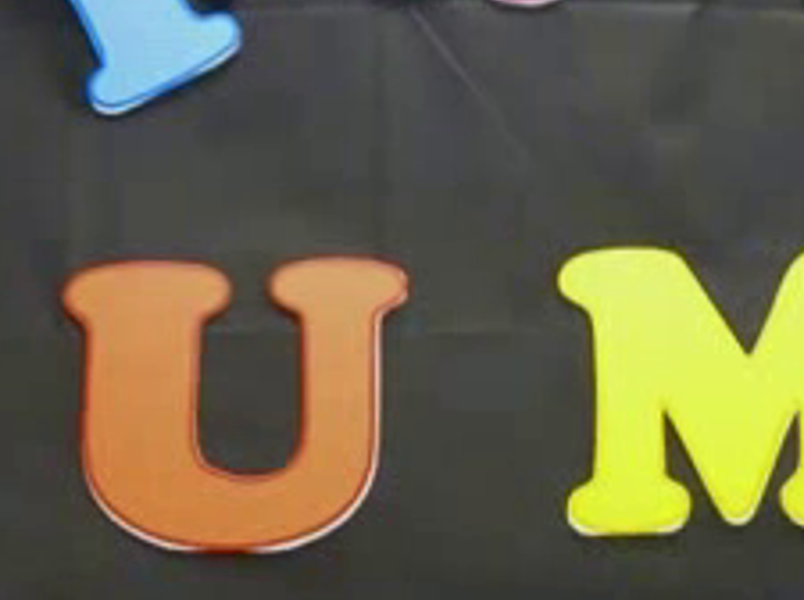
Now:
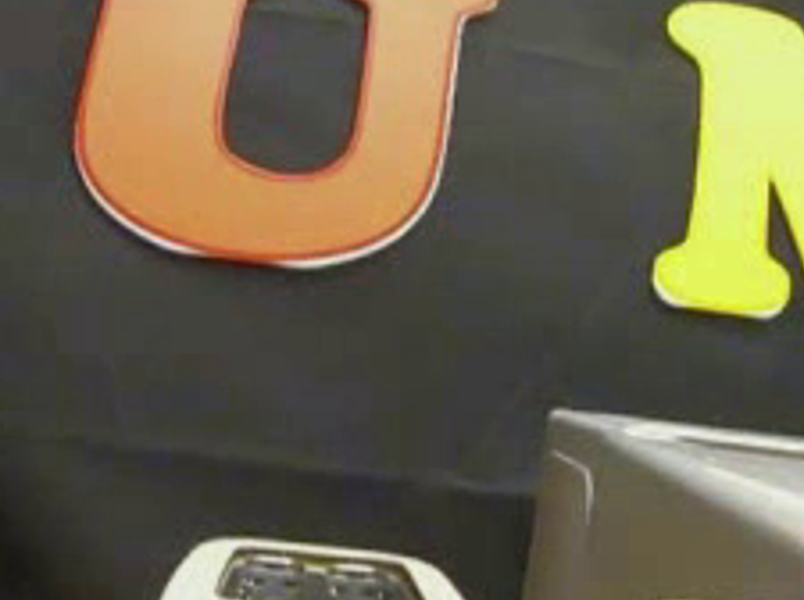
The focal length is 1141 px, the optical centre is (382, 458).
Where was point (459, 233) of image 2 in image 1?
[400, 502]
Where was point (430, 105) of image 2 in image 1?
[362, 397]
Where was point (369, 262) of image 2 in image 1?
[330, 538]
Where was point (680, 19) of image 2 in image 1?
[569, 274]
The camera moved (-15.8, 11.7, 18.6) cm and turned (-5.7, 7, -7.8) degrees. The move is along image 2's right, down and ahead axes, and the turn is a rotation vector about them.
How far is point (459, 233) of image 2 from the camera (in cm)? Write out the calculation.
Same point in image 1: (400, 502)
Lens distortion: too large to triangulate
Estimated depth ≈ 80.0 cm
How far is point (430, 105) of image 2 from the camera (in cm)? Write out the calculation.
Same point in image 1: (362, 397)
Lens distortion: too large to triangulate
Estimated depth ≈ 79.5 cm
